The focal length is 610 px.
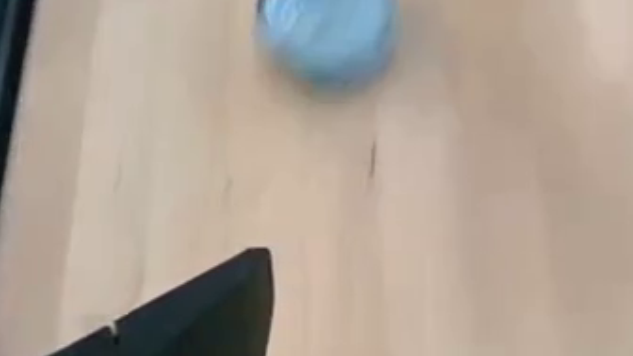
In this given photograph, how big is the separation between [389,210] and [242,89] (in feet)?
0.415

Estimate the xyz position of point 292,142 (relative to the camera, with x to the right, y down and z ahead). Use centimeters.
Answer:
(-1.3, -2.3, 38.9)

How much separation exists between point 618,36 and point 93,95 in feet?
1.141

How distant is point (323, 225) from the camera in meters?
0.368

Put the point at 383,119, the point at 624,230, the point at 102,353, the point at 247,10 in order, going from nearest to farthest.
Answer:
the point at 102,353 < the point at 624,230 < the point at 383,119 < the point at 247,10

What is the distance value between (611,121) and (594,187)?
0.150 feet

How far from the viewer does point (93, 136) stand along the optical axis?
1.366ft

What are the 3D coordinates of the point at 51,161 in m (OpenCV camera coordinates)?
(-0.165, -0.011, 0.416)

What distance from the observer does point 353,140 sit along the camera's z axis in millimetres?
382

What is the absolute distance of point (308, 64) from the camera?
1.210ft

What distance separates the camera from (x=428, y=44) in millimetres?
394

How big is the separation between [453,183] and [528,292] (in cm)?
7.8

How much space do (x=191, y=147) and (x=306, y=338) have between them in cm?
14.1

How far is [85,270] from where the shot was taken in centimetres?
38.6

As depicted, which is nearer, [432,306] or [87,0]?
[432,306]

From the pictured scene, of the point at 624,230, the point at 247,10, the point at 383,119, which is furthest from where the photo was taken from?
the point at 247,10

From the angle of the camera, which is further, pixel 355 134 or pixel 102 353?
pixel 355 134

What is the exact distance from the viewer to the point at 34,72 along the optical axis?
0.442m

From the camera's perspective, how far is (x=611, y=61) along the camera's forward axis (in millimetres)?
369

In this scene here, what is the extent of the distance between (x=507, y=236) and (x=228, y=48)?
0.220 m

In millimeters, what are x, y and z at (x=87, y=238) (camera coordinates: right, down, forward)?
(-135, 36, 393)

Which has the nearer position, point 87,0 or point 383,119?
point 383,119

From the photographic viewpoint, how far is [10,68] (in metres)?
0.446
